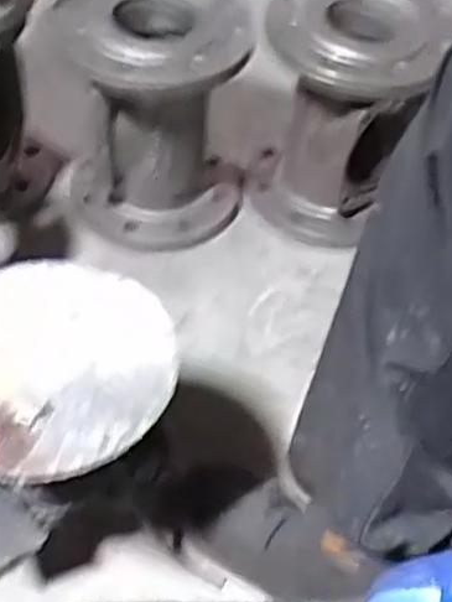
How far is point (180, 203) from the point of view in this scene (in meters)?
0.907

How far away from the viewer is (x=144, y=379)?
1.667ft

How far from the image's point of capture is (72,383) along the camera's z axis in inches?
19.72

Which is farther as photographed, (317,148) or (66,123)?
(66,123)

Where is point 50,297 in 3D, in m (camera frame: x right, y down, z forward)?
(-0.119, -0.002, 0.551)

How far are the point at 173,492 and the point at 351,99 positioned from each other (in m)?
0.416

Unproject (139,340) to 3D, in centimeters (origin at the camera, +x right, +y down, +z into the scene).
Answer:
(-5.7, 2.6, 53.1)

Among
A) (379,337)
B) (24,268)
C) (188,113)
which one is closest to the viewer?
(379,337)

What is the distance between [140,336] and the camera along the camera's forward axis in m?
0.532

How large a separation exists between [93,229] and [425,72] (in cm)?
38.6

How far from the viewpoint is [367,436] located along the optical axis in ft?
1.638

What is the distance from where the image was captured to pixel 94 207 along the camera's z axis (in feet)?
3.021

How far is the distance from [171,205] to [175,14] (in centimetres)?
19.3

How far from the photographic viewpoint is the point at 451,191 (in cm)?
41.0

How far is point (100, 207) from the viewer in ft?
3.016

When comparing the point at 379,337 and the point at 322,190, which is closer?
the point at 379,337

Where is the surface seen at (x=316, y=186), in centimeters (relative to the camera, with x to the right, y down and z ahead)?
(10.3, -13.0, 94.4)

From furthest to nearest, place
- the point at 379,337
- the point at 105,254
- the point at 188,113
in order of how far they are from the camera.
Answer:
the point at 105,254 > the point at 188,113 > the point at 379,337

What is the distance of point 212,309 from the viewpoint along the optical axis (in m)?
0.871

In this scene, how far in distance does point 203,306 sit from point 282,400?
13.7cm

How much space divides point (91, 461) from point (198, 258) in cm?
47.3

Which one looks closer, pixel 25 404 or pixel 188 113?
pixel 25 404

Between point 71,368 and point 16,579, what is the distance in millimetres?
243
